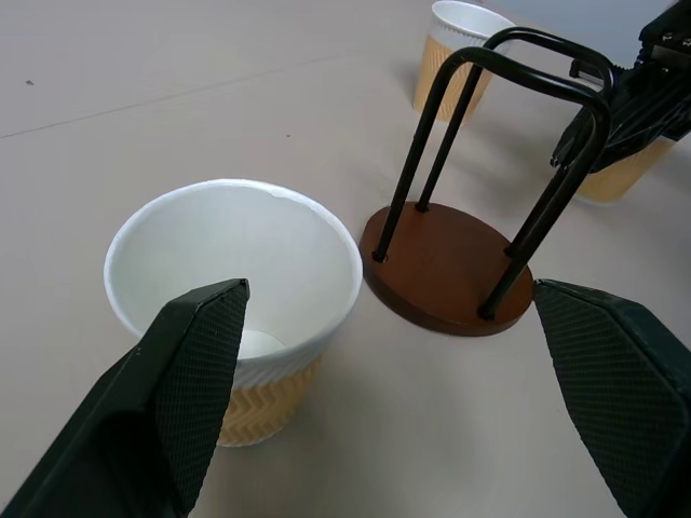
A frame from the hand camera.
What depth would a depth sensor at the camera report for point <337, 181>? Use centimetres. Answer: 29.4 cm
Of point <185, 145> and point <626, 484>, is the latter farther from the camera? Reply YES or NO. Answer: NO
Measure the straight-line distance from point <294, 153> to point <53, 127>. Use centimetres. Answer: 16.1 cm
